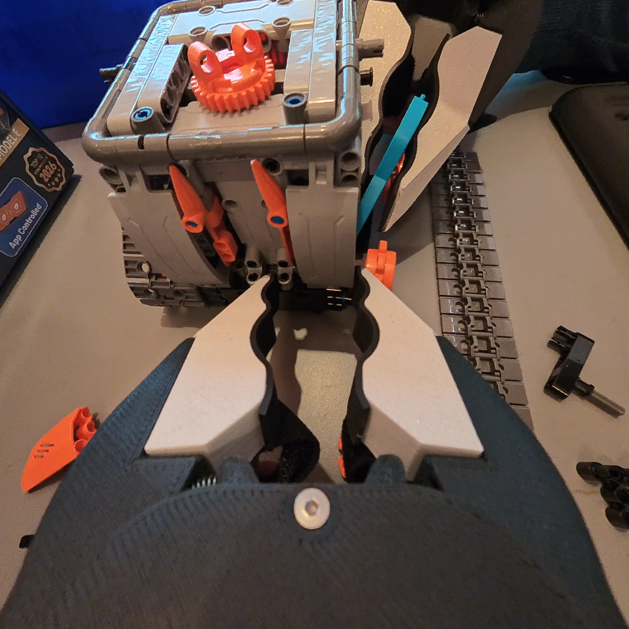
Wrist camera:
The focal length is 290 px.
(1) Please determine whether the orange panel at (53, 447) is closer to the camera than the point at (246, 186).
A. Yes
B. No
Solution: B
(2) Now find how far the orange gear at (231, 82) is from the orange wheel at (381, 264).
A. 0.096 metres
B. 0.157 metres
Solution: A
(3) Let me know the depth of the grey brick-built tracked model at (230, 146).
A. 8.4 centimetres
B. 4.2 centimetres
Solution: A
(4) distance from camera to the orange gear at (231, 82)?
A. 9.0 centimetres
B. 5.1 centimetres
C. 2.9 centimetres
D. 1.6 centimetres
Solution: A
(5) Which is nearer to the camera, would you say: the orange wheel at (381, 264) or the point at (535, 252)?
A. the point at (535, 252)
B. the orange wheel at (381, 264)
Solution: B
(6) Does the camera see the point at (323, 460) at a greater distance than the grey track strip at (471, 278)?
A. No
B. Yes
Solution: A
